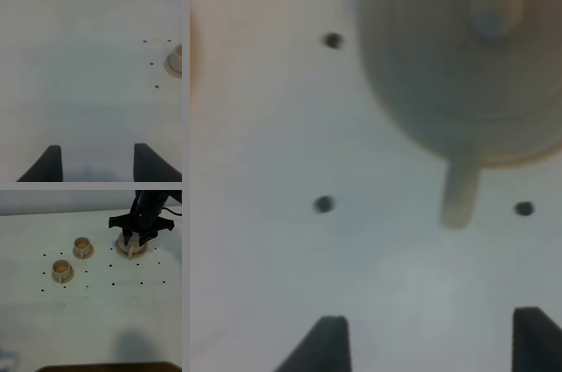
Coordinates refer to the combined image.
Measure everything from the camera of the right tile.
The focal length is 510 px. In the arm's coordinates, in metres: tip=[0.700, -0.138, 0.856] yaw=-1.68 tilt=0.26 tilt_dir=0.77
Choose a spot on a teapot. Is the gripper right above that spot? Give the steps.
Teapot: at (493, 68)
Going straight down, the gripper lands at: (465, 219)
Gap right in the image ≈ 0.010 m
Gap up in the image ≈ 0.064 m
Image right, in the arm's axes = (cos(yaw), sin(yaw)) = (cos(-1.68), sin(-1.68)) = (-0.109, -0.994)
Image up, in the arm's axes = (-sin(yaw), cos(yaw)) = (0.994, -0.109)
Move = gap right × image right + gap up × image up = 0.010 × (-0.109, -0.994) + 0.064 × (0.994, -0.109) = (0.063, -0.017) m
New position = tip + move = (0.700, -0.138) + (0.063, -0.017) = (0.763, -0.155) m
Length of the move = √(0.063² + (-0.017)²) = 0.065 m
Lined up (within 0.02 m)? 0.065 ≥ 0.02, so no
